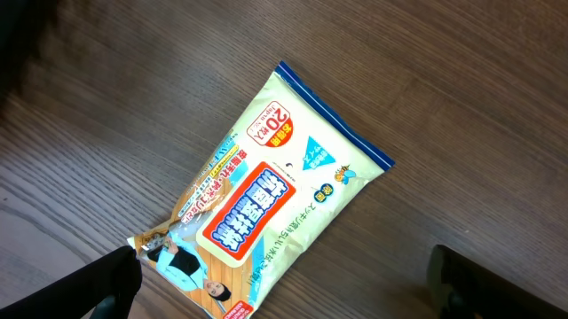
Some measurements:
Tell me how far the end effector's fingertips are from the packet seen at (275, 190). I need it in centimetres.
16.1 cm

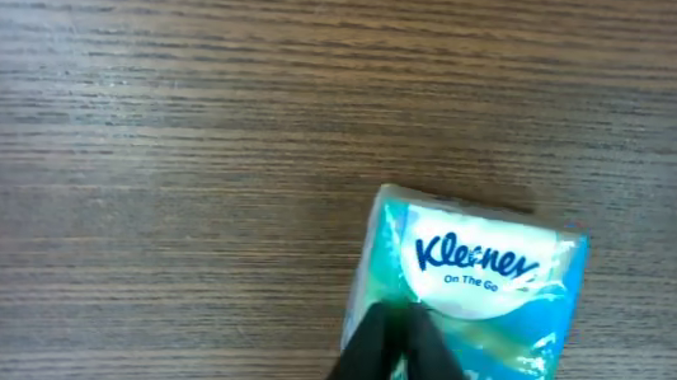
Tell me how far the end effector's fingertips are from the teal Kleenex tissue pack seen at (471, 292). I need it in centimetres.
1.9 cm

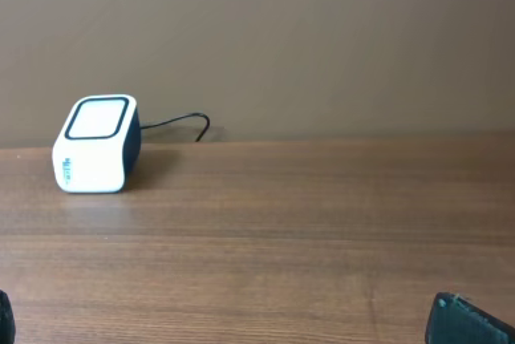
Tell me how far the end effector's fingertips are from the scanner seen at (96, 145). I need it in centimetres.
44.2 cm

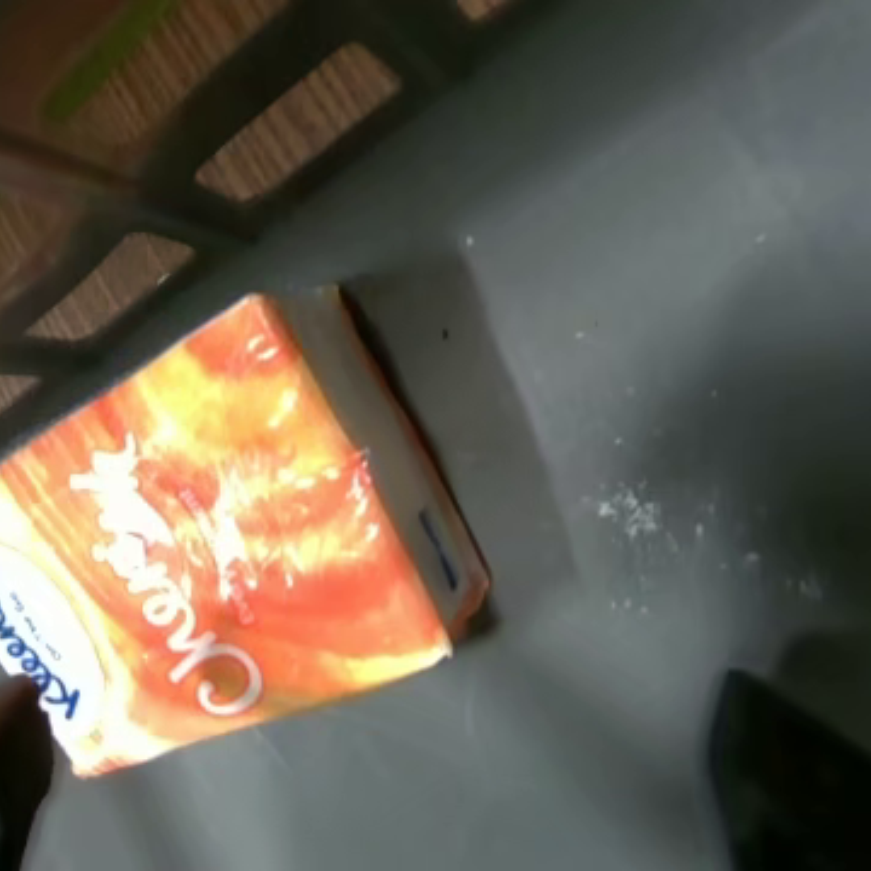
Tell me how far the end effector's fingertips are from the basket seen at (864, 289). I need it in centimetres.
7.9 cm

